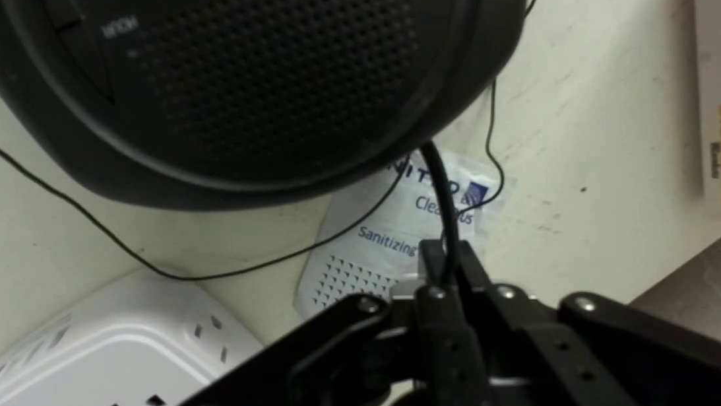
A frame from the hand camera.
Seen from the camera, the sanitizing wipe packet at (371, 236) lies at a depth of 18.1 centimeters.
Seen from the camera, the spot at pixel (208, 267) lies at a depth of 17.8 centimeters.
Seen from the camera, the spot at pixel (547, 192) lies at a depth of 19.0 centimeters.
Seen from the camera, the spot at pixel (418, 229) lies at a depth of 18.3 centimeters.
